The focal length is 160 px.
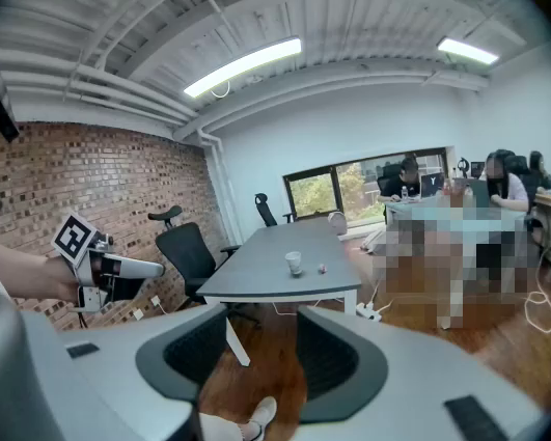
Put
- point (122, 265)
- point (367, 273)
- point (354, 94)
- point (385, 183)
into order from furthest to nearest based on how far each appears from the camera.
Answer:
point (354, 94) → point (385, 183) → point (367, 273) → point (122, 265)

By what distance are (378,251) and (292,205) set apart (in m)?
1.636

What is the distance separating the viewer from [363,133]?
235.6 cm

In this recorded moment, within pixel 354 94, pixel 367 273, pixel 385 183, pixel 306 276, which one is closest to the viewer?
pixel 306 276

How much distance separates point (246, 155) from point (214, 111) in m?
0.943

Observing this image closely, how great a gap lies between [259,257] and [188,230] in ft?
2.705

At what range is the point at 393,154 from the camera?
2407 millimetres

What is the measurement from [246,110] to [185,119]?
35.87 inches

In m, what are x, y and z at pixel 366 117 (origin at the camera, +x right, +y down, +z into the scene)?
(1.601, -1.769, 2.277)

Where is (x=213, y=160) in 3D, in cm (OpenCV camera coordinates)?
(-117.4, -116.7, 276.0)

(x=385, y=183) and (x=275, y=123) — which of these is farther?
(x=275, y=123)

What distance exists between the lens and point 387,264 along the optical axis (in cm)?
170.8

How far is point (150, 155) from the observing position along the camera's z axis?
156.7cm

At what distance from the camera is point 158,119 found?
1.650 meters

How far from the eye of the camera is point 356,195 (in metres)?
2.754

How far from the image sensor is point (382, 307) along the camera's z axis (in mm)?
1143

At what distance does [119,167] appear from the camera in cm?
115.1

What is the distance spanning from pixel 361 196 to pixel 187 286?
3005 millimetres

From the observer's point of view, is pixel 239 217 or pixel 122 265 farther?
pixel 239 217

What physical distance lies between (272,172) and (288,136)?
0.690 meters

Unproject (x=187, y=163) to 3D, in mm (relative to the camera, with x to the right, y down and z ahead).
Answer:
(-1424, -952, 2255)

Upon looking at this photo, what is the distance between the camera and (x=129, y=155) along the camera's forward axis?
1.261 m

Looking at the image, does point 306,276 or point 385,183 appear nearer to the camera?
point 306,276
